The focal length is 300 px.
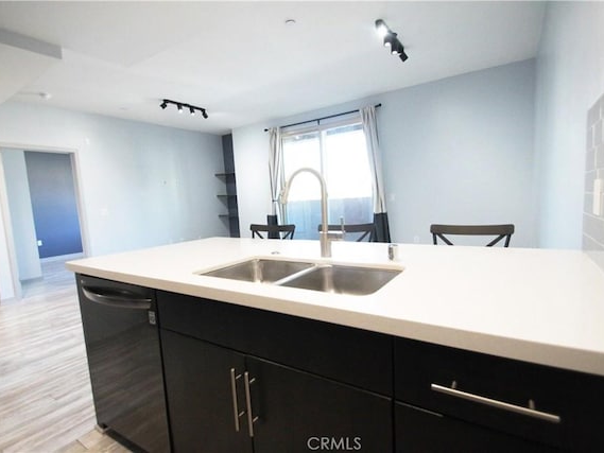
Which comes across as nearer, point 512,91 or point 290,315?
point 290,315

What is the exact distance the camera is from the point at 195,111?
4.93 metres

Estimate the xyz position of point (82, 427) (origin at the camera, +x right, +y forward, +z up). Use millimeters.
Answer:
(-1224, 1680, -1117)

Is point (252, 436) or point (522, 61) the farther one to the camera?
point (522, 61)

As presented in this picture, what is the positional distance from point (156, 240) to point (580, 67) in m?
5.81

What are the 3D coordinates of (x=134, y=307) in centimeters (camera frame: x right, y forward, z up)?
(-67, 121, -32)

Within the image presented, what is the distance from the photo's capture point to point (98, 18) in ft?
7.22

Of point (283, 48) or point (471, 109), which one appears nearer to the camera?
point (283, 48)

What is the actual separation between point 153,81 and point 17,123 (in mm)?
2018

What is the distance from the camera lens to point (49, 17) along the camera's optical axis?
2.14 metres

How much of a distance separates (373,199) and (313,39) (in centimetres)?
239

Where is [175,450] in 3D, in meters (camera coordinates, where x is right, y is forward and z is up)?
(-0.52, 1.23, -0.92)

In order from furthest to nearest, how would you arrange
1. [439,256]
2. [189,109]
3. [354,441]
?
[189,109] → [439,256] → [354,441]

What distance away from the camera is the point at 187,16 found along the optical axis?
225 cm

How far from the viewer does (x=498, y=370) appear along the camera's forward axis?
0.56 m

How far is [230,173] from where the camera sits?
22.6ft

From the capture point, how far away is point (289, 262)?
1.44 m

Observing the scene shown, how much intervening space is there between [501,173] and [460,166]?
47 centimetres

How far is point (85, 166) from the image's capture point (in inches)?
179

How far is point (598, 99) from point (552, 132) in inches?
59.9

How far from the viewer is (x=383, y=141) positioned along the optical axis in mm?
4458

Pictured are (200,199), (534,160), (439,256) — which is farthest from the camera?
(200,199)

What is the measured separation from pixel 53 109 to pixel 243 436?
518cm
